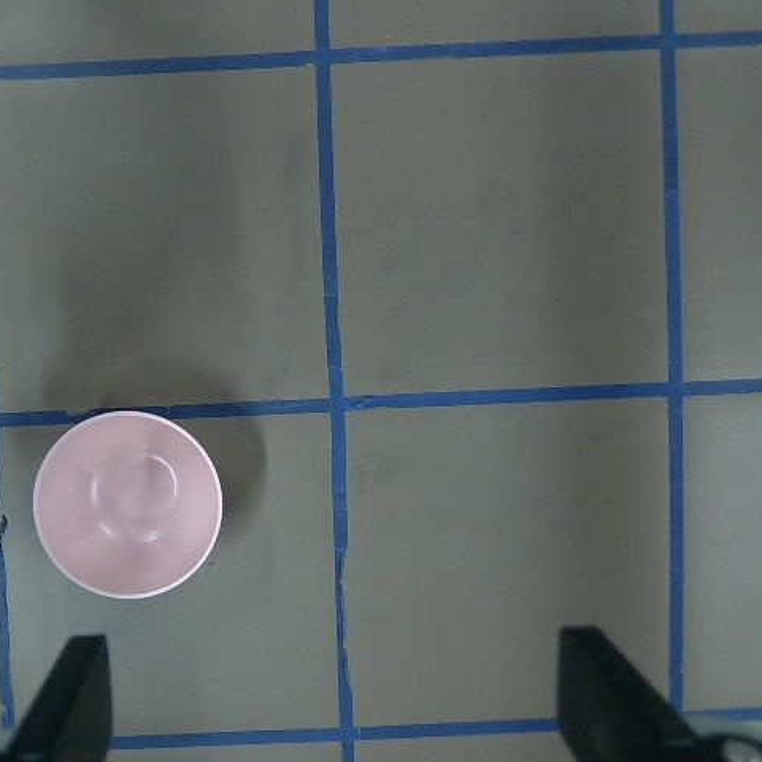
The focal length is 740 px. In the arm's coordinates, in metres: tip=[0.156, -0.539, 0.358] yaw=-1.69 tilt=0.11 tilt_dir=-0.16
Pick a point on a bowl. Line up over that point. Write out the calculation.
Bowl: at (129, 491)
Where the gripper would land: (295, 469)
Gap right in the picture ≈ -0.116 m
Gap up in the picture ≈ -0.012 m
Picture right, in the arm's axes = (cos(yaw), sin(yaw)) = (cos(-1.69), sin(-1.69)) = (-0.119, -0.993)
Picture up, in the arm's axes = (-sin(yaw), cos(yaw)) = (0.993, -0.119)
Move = gap right * picture right + gap up * picture up = -0.116 * (-0.119, -0.993) + (-0.012) * (0.993, -0.119) = (0.002, 0.117) m
Goal = tip + move = (0.156, -0.539) + (0.002, 0.117) = (0.158, -0.422) m
Length of the move = sqrt(0.002^2 + 0.117^2) = 0.117 m
Lined up before the move (within 0.02 m)? 0.117 >= 0.02, so no
